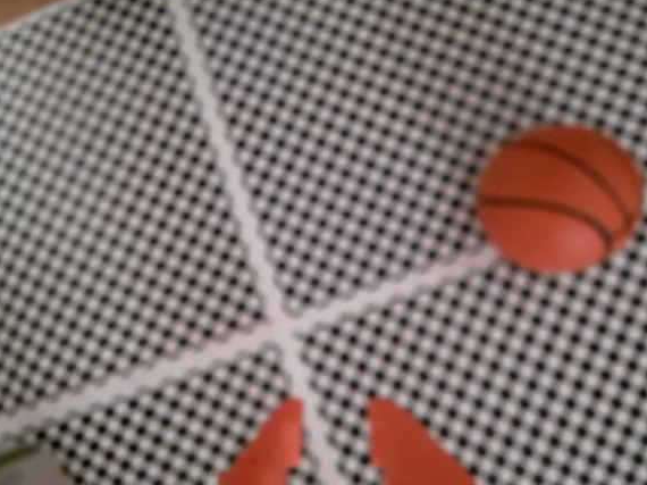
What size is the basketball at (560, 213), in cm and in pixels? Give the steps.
Actual size: about 5.6 cm
Opposite edges: (560, 125), (560, 270)
Apparent size = 270 - 125 = 145 px
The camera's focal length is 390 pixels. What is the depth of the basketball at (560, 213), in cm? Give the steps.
Depth = focal length * actual size / apparent size = 390 * 5.6 / 145 = 15.1 cm
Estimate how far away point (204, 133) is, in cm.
20.9
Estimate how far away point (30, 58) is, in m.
0.218
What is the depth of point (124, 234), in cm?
20.8
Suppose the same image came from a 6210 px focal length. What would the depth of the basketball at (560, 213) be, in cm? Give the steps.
Depth = focal length * actual size / apparent size = 6210 * 5.6 / 145 = 239.8 cm
